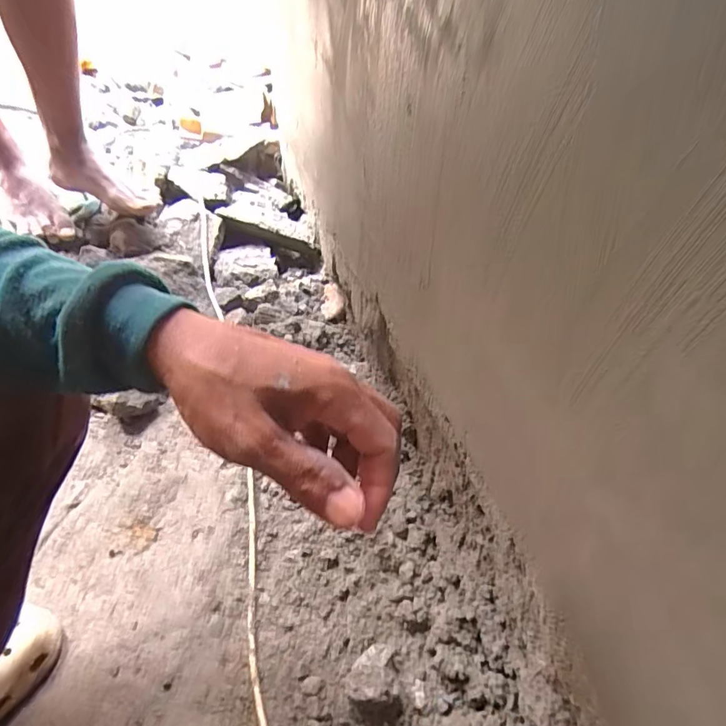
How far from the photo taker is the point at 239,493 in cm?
61.3

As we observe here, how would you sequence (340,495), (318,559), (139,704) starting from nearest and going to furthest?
(340,495) → (139,704) → (318,559)

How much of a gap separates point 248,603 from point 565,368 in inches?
25.80

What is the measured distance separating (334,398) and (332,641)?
0.369 meters

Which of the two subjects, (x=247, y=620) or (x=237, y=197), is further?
(x=237, y=197)

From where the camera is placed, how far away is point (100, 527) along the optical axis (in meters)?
0.591

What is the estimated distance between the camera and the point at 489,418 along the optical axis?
1.029m

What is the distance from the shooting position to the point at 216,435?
0.233m

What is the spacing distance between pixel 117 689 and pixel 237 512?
202mm

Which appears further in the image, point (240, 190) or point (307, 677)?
point (240, 190)

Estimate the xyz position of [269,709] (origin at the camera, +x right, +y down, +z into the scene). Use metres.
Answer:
(-0.086, 0.321, 0.448)

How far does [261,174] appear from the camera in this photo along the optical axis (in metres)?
1.196

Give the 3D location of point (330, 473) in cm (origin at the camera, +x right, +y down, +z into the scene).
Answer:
(-1.6, 5.5, 24.0)

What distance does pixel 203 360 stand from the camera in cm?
23.2

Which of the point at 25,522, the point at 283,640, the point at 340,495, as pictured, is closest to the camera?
the point at 340,495

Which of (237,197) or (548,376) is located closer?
(548,376)

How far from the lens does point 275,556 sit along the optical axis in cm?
56.4

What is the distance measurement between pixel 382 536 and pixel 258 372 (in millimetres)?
388

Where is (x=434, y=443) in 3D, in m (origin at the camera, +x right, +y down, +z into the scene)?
(0.083, 0.093, 0.561)

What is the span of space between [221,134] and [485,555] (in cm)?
107.6

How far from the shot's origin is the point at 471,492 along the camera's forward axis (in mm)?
482

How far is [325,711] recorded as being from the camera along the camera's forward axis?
17.79 inches

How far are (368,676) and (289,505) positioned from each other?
0.213 m
